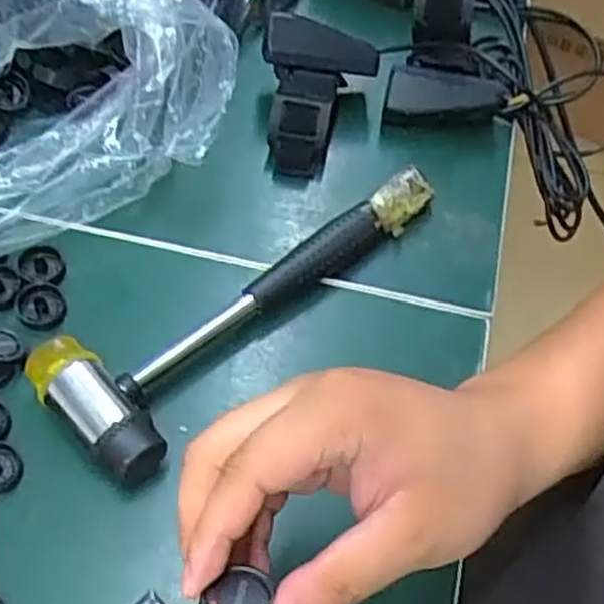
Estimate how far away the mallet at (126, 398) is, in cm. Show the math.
Opposite edges: (107, 475), (417, 168)
True size ≈ 23.5 cm
Size in the image = sqrt((417 - 107)^2 + (475 - 168)^2) = 436 px
Focal length ≈ 790 px
Depth = focal length * true size / size in the image = 790 * 23.5 / 436 = 42.6 cm
